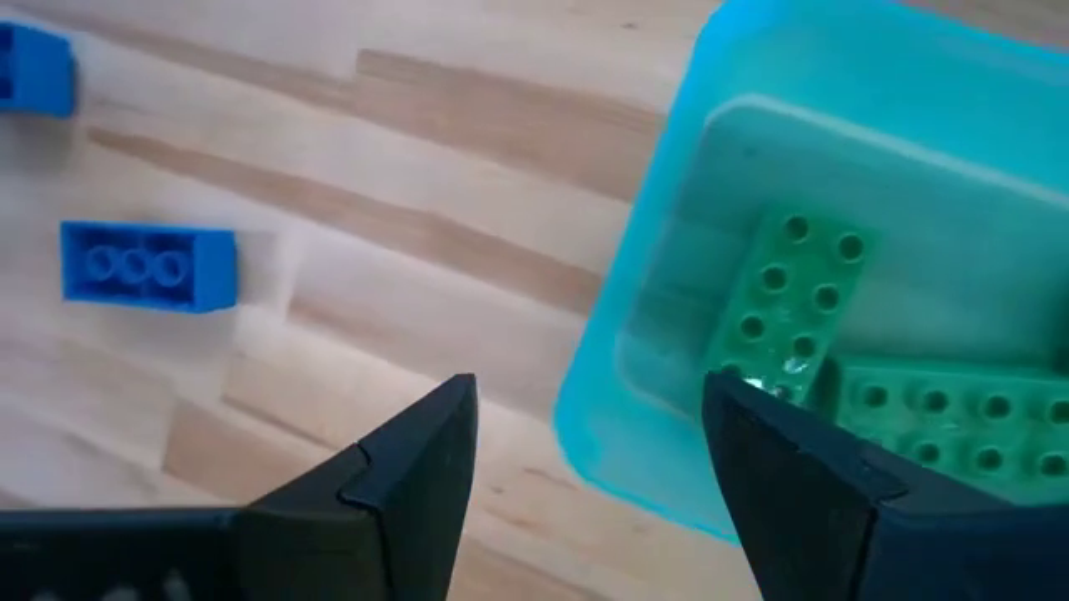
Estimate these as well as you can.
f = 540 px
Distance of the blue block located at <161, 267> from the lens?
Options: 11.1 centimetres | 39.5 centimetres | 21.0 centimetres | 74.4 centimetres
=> 21.0 centimetres
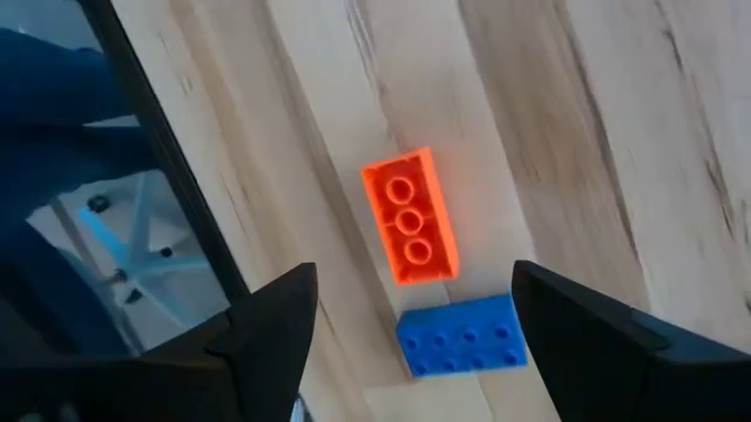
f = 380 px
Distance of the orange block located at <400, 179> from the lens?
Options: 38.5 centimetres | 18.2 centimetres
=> 18.2 centimetres
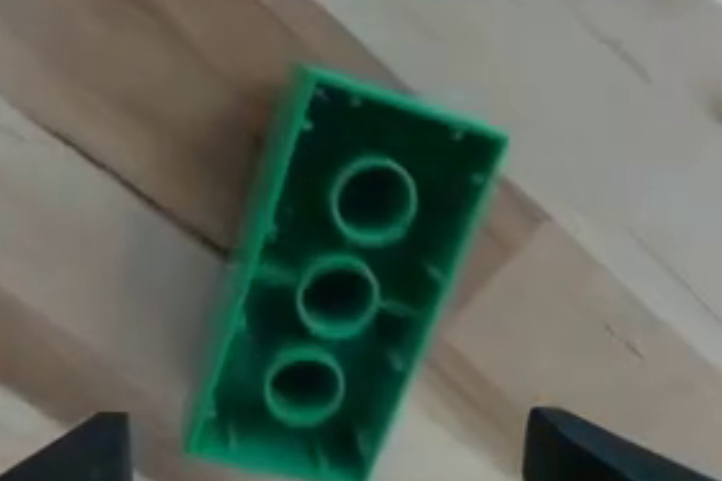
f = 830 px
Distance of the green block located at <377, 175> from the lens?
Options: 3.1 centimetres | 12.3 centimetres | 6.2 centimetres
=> 12.3 centimetres
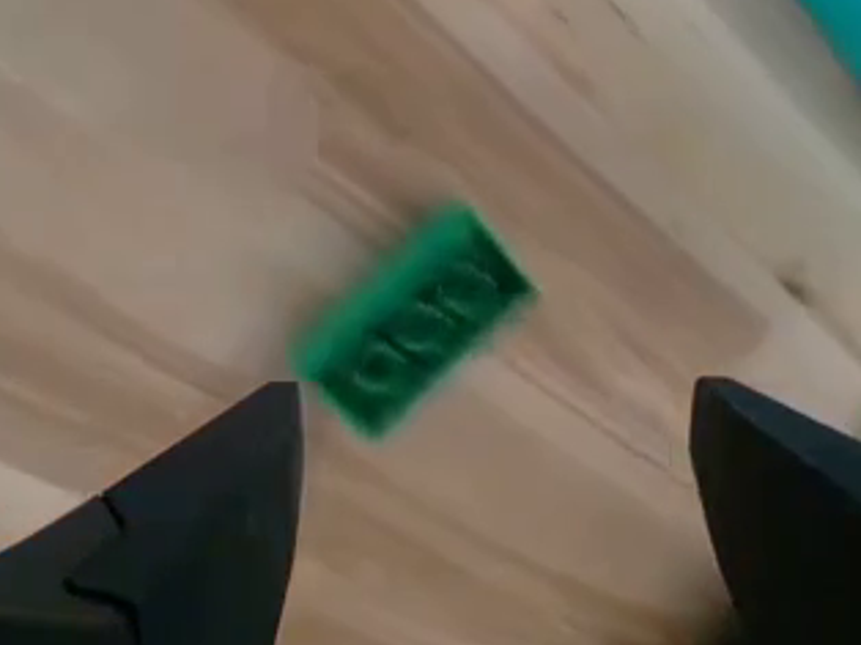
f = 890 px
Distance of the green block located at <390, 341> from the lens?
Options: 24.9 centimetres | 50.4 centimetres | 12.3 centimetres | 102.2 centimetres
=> 24.9 centimetres
